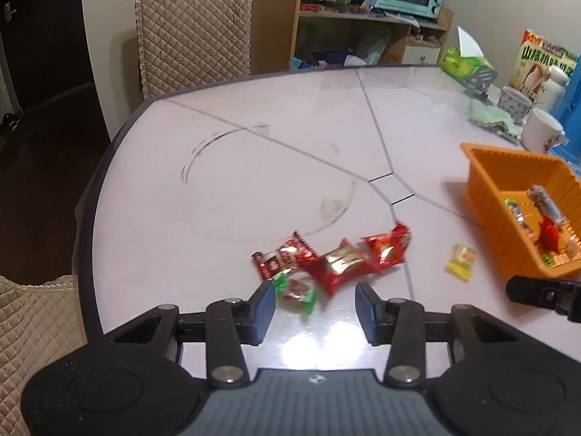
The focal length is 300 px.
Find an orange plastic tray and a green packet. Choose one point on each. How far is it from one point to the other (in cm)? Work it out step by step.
Orange plastic tray: at (498, 173), depth ≈ 39.4 cm
Green packet: at (298, 293), depth ≈ 25.1 cm
Gap across the image ≈ 31.7 cm
Depth gap = 39.4 − 25.1 = 14.3 cm
Straight-line distance = √(gap across the image² + depth gap²) = √(31.7² + 14.3²) = 34.8 cm
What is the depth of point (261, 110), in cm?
47.3
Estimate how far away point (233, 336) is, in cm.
7.7
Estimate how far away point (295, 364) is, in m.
0.224
